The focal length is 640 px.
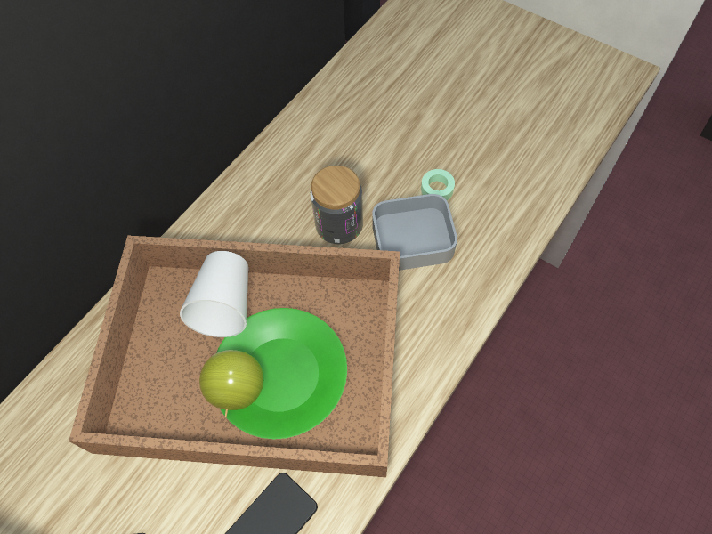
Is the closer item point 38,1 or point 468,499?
point 38,1

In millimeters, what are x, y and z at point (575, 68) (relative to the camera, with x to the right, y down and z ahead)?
(401, -362, 1167)

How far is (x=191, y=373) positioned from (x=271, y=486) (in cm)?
20.0

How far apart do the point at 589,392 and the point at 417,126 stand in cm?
94.8

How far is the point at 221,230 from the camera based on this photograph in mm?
1026

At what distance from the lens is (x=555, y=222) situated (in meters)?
1.02

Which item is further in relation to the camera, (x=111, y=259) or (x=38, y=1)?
(x=111, y=259)

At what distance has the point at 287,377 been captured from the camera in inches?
35.50

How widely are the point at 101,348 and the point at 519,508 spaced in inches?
43.98

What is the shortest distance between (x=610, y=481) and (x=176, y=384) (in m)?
1.16

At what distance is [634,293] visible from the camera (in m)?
1.80

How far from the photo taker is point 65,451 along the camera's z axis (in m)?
0.87

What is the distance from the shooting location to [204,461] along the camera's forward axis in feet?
2.78

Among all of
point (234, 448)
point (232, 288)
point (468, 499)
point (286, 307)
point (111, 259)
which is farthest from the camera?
point (468, 499)

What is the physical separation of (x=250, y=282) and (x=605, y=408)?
1.11 meters

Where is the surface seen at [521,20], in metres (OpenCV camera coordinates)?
(0.320, -0.476, 1.229)

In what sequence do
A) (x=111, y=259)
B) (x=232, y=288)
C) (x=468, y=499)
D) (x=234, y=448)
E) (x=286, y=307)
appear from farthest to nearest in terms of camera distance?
(x=468, y=499) → (x=111, y=259) → (x=286, y=307) → (x=232, y=288) → (x=234, y=448)

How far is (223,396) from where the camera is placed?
2.665 ft

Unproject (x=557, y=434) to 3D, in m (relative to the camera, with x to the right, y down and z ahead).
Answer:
(0.514, 0.427, 1.627)

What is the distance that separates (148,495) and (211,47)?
2.716ft

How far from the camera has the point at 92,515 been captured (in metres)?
0.83

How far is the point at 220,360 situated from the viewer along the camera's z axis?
82.3cm

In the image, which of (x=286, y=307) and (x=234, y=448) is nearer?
(x=234, y=448)
